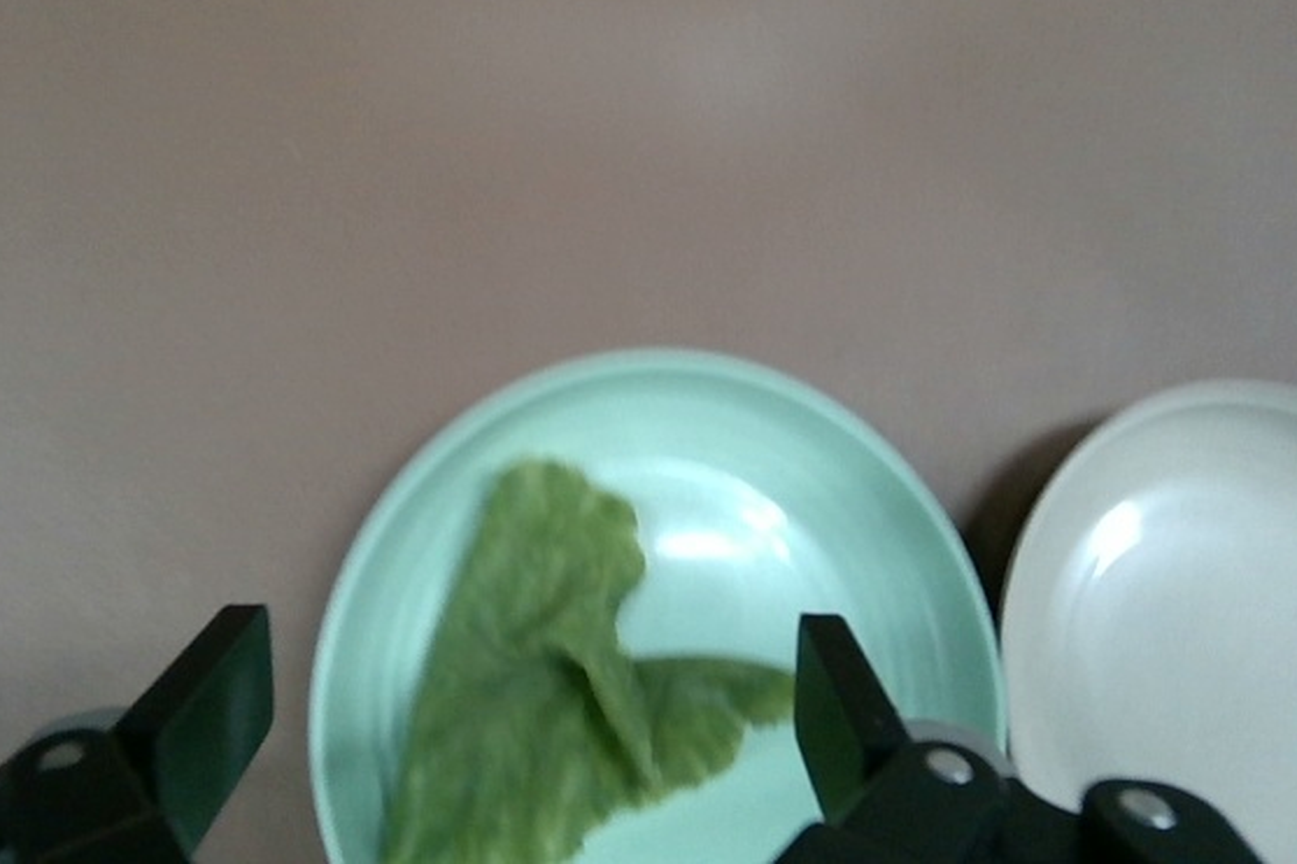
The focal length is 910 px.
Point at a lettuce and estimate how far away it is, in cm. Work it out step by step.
Location: (539, 702)
Edges: (429, 648), (739, 751)
Size in pixels = √((739 - 429)² + (751 - 648)²) = 327 px
Actual size ≈ 9.1 cm
Distance = focal length × actual size / size in pixels = 910 × 9.1 / 327 = 25.3 cm
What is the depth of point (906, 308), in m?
0.32
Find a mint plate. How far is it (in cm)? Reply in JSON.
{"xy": [818, 492], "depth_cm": 27.9}
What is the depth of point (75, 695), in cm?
25.4
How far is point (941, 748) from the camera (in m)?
0.11
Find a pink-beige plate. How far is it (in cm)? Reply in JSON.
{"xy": [1191, 608], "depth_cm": 29.5}
